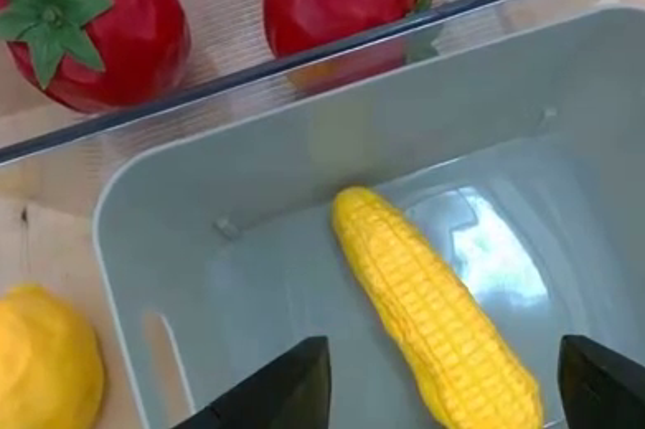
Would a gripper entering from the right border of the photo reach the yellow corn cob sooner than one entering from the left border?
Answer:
Yes.
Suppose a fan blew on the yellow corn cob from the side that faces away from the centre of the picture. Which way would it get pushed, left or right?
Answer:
Left.
